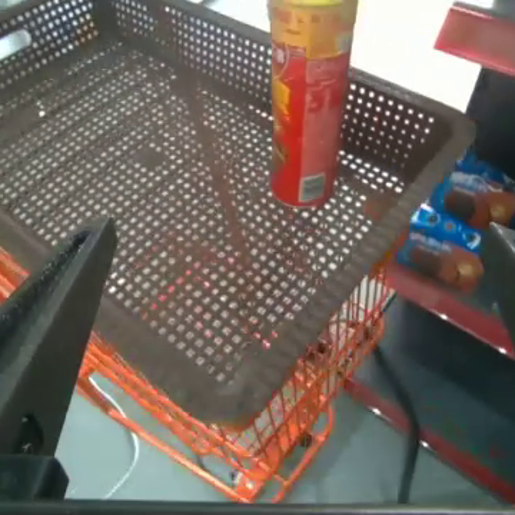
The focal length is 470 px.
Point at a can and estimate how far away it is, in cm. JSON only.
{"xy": [306, 99], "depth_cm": 35.3}
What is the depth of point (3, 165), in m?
0.506
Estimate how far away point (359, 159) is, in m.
0.503
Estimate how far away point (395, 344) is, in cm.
115.9
